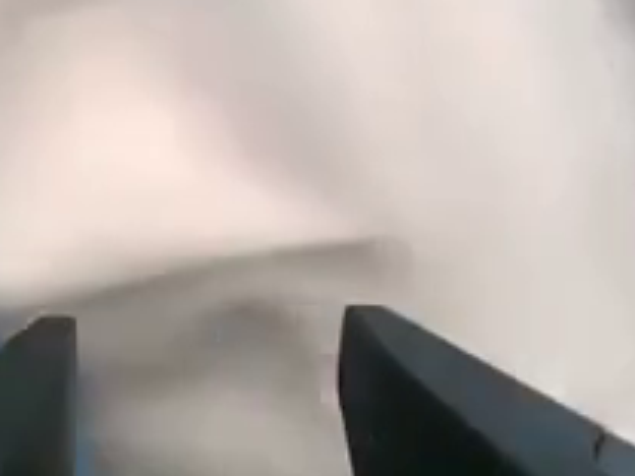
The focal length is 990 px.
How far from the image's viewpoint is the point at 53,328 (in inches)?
3.76

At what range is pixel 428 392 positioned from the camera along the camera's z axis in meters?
0.09

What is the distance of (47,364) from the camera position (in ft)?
0.28

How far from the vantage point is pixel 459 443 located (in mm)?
80

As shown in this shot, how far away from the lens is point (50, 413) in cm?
8.1

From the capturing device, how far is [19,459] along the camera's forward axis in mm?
71
